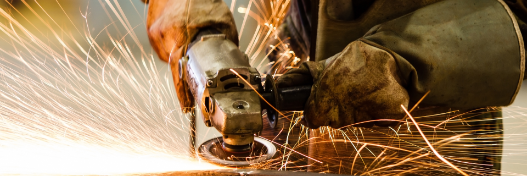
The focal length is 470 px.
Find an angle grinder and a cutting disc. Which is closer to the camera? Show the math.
Angle grinder: at (234, 99), depth ≈ 58.9 cm
Cutting disc: at (235, 158), depth ≈ 77.5 cm
Compare the depths: 58.9 < 77.5
Answer: angle grinder
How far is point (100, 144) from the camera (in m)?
0.88
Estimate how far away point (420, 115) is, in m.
0.82
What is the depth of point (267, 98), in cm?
61.2
